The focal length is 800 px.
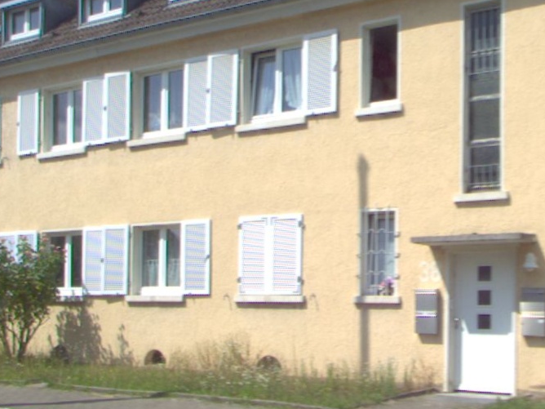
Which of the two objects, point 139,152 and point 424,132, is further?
point 139,152

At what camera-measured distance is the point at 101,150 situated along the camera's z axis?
55.2ft

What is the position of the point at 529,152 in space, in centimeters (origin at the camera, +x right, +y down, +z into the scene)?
(370, -73, 1132)

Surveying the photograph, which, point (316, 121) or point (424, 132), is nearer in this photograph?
point (424, 132)

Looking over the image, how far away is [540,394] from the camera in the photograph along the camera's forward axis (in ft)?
35.3

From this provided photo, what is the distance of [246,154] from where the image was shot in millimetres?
14502

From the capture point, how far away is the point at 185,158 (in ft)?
50.5

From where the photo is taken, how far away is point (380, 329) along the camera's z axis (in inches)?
493

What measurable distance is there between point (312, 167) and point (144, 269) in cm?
442

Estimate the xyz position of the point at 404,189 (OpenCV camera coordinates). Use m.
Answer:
(2.08, -0.23, 12.52)

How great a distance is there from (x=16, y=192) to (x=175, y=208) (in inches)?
184

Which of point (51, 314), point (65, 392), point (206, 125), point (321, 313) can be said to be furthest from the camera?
point (51, 314)

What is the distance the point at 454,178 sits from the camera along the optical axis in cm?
1201

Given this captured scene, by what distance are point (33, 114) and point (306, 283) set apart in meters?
7.85

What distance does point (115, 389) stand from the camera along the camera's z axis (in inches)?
479

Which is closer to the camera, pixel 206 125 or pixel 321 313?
pixel 321 313

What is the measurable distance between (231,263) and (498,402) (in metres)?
6.06

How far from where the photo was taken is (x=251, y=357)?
13908 millimetres

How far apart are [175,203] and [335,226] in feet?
11.9

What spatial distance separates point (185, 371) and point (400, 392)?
161 inches

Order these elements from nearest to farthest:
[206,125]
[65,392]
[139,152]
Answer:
[65,392] → [206,125] → [139,152]

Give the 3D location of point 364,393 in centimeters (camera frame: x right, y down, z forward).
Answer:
(125, 248, 1071)

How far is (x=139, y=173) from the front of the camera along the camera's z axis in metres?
16.1
